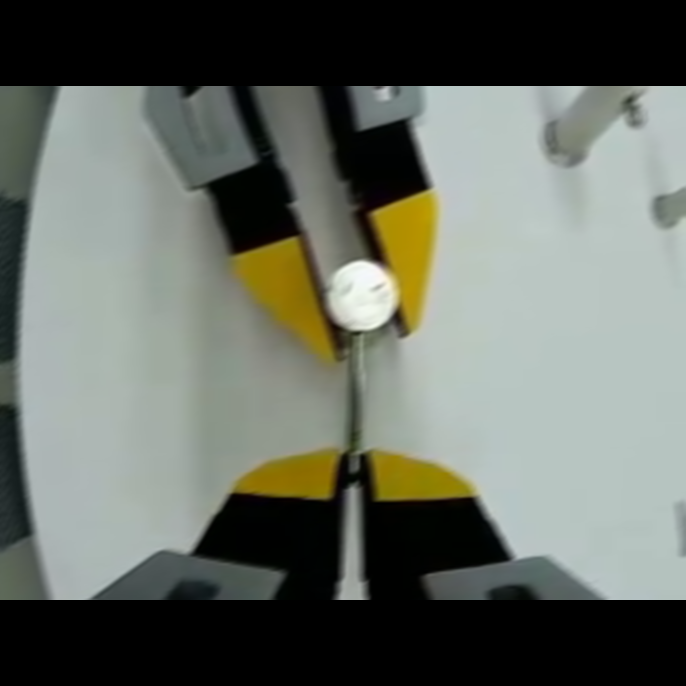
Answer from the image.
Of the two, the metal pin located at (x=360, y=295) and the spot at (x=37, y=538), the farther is the spot at (x=37, y=538).
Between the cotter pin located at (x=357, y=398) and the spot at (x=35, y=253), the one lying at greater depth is the spot at (x=35, y=253).
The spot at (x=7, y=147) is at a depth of 20.2 cm.
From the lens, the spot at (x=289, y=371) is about 18.2 cm away.
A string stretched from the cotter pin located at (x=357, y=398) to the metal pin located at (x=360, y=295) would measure 3.6 cm.
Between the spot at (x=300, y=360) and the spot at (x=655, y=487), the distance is 18.5 cm.
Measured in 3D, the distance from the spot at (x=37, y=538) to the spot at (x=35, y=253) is 15.0 cm.
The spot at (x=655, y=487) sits 17.6 cm from the camera.
